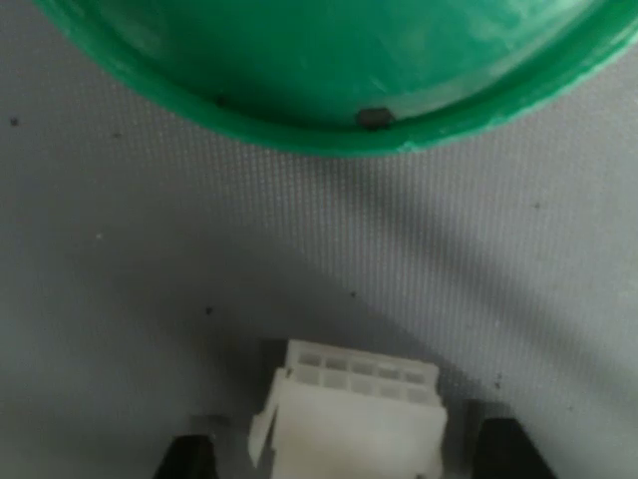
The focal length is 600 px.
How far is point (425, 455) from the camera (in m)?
0.09
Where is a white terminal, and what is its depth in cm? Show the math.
Position in the image: (360, 414)
Edge pixels: (264, 409), (445, 409)
Size in pixels = 445 - 264 = 181 px
Physical size: about 2.7 cm
Distance = focal length * physical size / size in pixels = 600 * 2.7 / 181 = 9.0 cm
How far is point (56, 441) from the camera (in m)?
0.11
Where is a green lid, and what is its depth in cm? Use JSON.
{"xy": [342, 77], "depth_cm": 7.6}
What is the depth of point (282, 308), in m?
0.10
